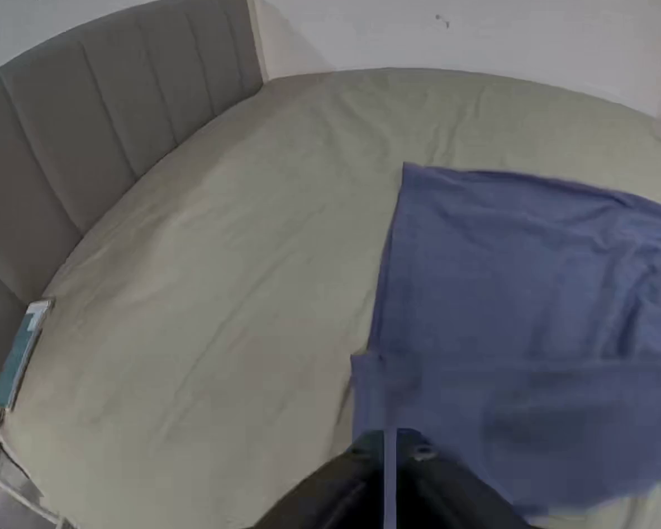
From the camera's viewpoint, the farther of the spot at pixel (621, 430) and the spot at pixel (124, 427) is the spot at pixel (124, 427).
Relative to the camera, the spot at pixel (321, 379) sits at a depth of 8.4 in.
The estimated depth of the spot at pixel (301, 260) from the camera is 11.9 in.
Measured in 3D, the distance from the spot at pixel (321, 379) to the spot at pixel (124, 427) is 7.0 in.
